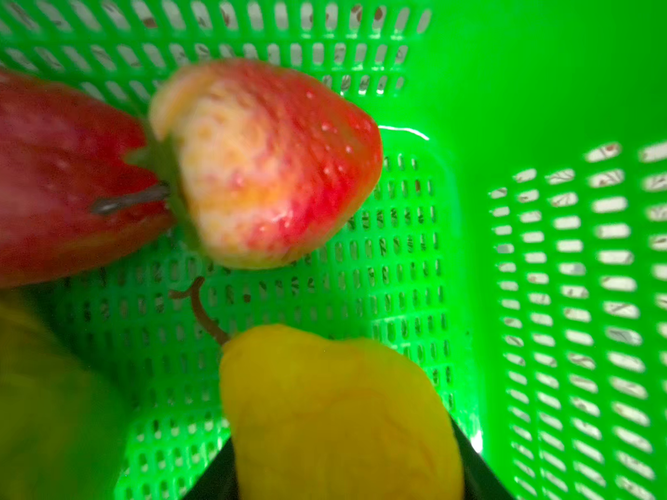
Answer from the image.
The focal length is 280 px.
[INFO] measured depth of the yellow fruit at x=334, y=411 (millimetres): 59
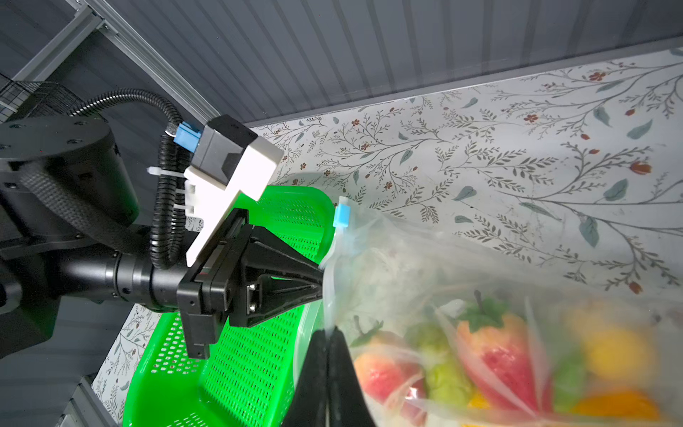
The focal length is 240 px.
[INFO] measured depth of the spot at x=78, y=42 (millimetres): 539
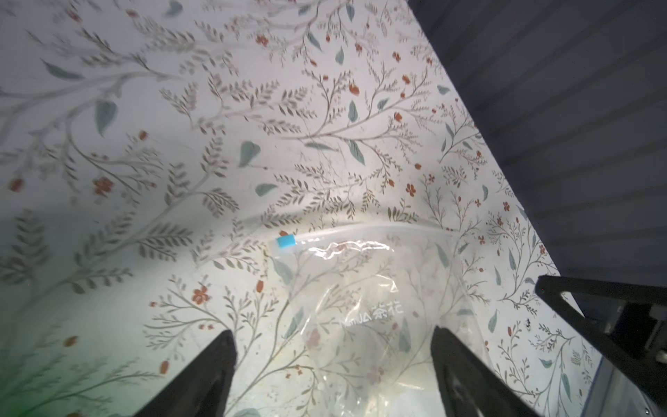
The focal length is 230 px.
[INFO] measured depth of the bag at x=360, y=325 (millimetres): 244
